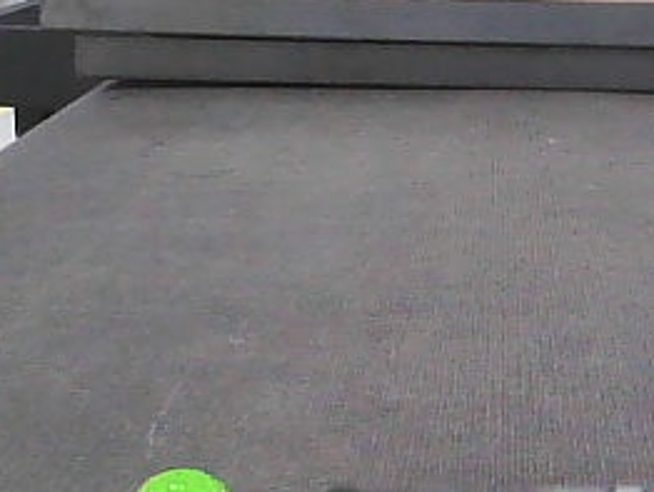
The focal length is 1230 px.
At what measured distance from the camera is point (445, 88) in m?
1.068

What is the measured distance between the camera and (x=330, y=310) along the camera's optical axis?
593 millimetres

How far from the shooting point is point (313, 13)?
104.9 centimetres

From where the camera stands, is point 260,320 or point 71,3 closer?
point 260,320

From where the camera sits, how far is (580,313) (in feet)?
1.908

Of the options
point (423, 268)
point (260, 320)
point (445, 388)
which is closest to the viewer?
point (445, 388)

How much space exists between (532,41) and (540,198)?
1.071 ft

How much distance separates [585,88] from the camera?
1056mm

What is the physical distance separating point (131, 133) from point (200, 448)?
0.506 meters

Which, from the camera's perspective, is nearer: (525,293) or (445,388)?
(445,388)

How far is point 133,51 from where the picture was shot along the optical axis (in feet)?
3.551

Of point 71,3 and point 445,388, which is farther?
point 71,3

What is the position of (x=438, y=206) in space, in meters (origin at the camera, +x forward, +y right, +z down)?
(0.742, 0.067, -0.024)

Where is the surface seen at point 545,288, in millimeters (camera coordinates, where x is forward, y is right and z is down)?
(611, 109, 22)

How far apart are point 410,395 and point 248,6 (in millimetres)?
618

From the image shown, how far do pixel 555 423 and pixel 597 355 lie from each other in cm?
6.8

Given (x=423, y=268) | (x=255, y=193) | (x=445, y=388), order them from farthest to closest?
(x=255, y=193)
(x=423, y=268)
(x=445, y=388)

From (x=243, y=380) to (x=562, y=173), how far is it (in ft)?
1.155

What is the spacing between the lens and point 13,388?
0.526 m

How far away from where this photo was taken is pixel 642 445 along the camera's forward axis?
456 mm

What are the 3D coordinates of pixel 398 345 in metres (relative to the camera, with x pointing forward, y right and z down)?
(0.551, 0.032, 0.045)

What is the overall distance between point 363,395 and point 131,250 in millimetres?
223

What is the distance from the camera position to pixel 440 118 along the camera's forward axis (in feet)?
3.157
